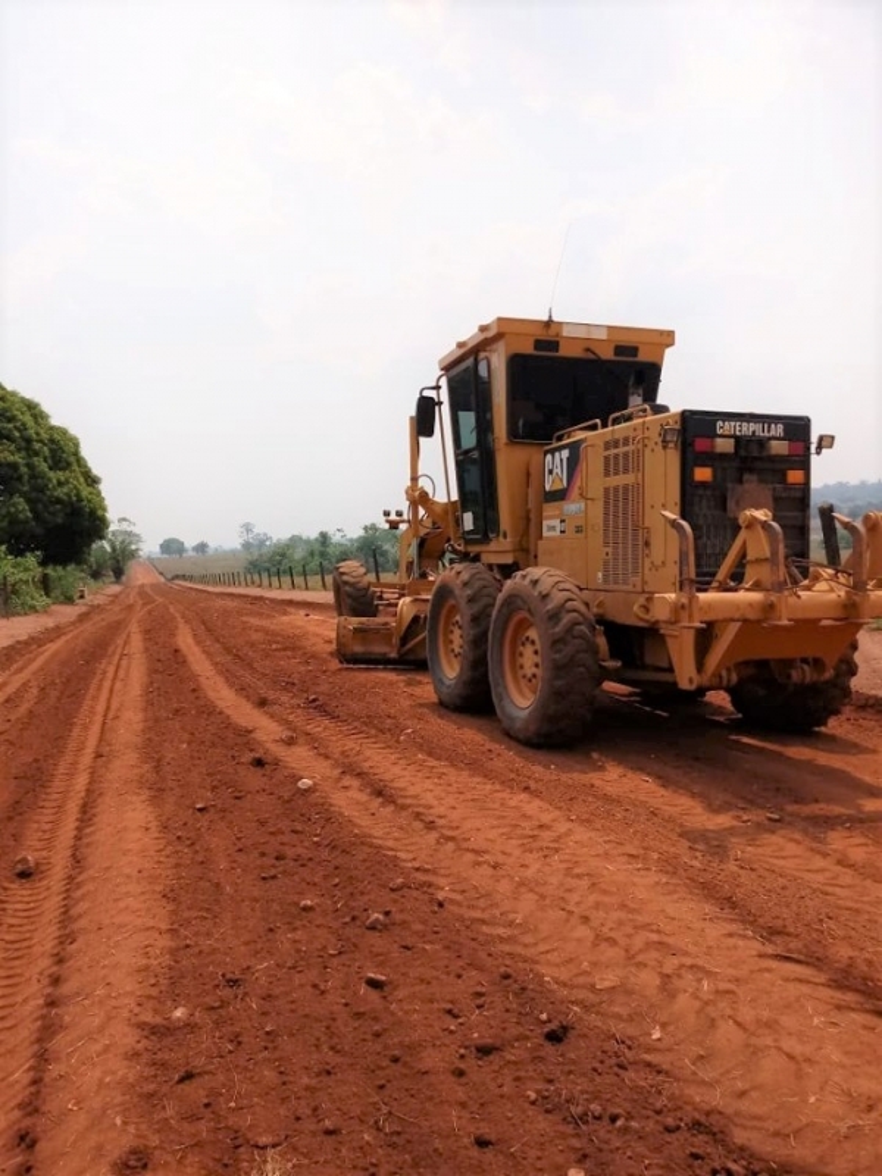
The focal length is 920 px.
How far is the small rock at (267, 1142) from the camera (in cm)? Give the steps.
Edges: (251, 1146), (283, 1140)
Real size ≈ 8.8 cm
Apparent size = √((283 - 251)² + (1146 - 1140)²) = 33 px
Depth = focal length · real size / apparent size = 920 · 8.8 / 33 = 245.3 cm
